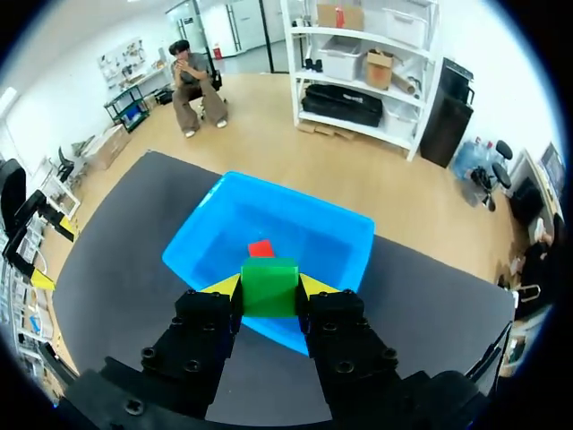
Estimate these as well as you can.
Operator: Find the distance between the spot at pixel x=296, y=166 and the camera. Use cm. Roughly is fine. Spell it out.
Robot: one hundred thirty-nine centimetres
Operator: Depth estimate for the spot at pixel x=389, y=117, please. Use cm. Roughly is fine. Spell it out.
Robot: one hundred fifteen centimetres
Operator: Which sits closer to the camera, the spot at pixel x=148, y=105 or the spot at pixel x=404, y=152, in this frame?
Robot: the spot at pixel x=404, y=152
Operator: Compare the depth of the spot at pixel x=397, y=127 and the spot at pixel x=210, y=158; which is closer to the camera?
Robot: the spot at pixel x=397, y=127
